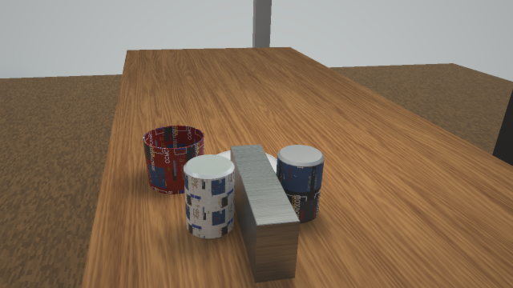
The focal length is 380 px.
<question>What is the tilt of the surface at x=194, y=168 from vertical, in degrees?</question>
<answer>89°</answer>
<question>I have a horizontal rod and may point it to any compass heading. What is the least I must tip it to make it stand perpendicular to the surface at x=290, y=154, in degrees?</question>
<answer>90°</answer>
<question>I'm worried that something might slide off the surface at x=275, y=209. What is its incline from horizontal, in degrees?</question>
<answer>0°</answer>
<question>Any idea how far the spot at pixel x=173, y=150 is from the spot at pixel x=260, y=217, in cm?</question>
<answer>24.1 cm</answer>
